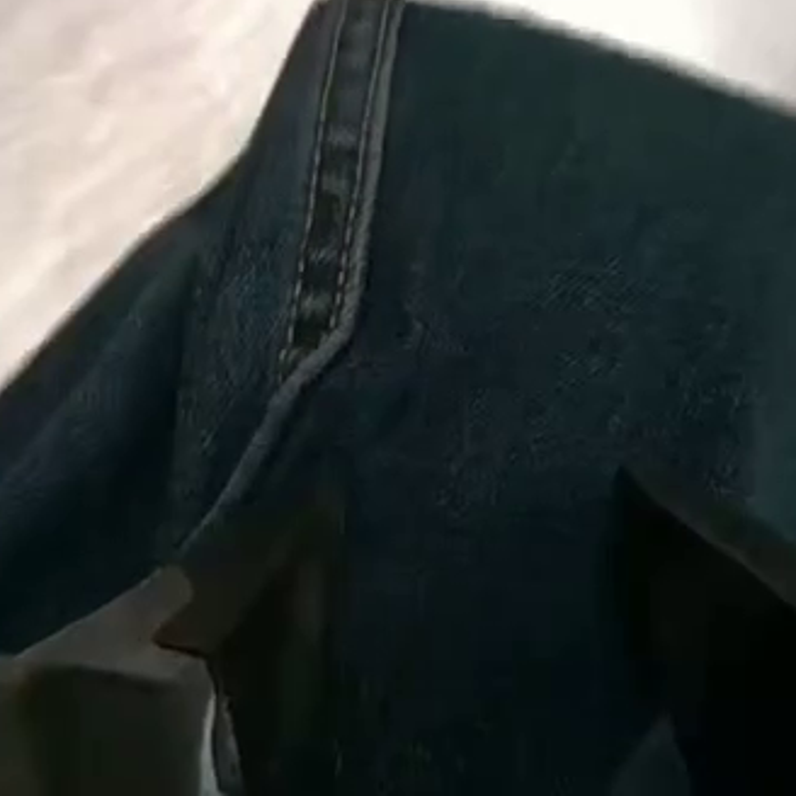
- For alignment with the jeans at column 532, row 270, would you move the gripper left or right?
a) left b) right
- b) right
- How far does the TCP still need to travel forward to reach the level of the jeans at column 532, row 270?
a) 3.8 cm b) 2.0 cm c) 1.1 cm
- a) 3.8 cm
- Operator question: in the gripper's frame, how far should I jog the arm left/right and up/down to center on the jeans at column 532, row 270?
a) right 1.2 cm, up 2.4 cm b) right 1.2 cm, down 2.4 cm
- a) right 1.2 cm, up 2.4 cm
